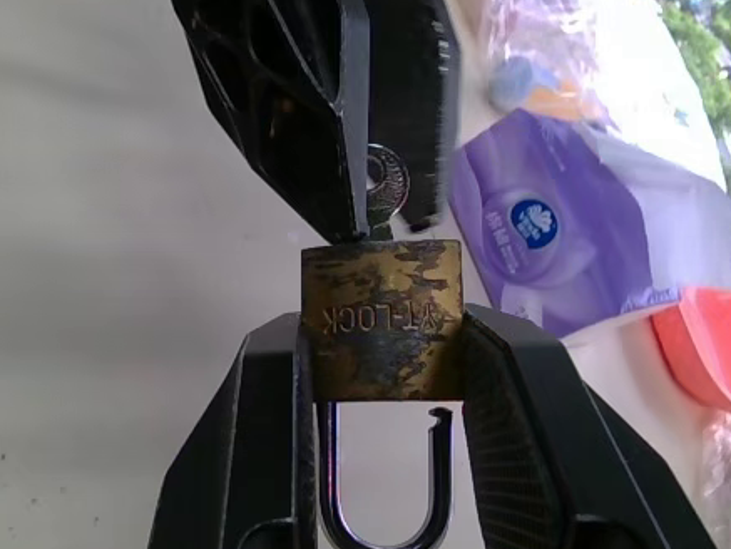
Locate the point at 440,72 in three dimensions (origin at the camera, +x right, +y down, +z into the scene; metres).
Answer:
(0.012, -0.032, 0.109)

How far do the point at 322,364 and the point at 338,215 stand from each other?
0.025 m

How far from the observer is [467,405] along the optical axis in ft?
0.303

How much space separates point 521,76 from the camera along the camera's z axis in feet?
1.145

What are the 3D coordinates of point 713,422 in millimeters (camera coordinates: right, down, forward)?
(201, 86, 401)

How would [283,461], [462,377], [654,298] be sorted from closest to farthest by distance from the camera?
[283,461], [462,377], [654,298]

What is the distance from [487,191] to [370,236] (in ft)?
0.612

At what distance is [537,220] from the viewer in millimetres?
273

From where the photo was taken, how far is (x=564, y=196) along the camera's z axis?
0.878 feet

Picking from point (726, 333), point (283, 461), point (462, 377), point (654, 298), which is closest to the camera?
point (283, 461)

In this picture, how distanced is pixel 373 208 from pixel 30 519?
12.1 cm

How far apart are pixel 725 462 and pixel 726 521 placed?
0.107 ft

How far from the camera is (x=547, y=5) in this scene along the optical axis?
0.359 m

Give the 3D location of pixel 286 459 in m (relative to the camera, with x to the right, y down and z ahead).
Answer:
(-0.008, 0.018, 0.063)

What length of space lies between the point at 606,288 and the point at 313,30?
0.645 feet

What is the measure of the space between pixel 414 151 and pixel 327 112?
1.8cm

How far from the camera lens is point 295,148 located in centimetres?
10.3

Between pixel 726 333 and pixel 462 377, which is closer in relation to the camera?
pixel 462 377

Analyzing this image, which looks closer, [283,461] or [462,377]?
[283,461]

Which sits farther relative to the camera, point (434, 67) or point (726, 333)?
point (726, 333)

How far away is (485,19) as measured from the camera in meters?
0.365

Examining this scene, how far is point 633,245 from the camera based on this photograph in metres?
0.260

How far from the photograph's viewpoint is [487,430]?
0.269ft
